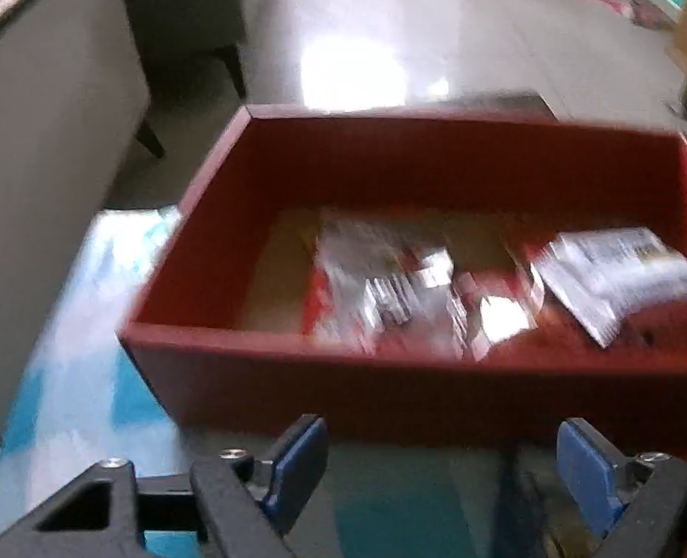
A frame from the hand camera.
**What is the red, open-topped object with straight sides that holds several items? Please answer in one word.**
Box

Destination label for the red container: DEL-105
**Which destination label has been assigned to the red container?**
The destination label assigned to the red container is DEL-105.

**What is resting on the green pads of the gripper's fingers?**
The pads are blue, and nothing rests on them.

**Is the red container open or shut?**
The red container is open at the top.

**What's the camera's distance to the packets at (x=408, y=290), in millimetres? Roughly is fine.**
approx. 259 mm

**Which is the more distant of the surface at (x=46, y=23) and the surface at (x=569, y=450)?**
the surface at (x=46, y=23)

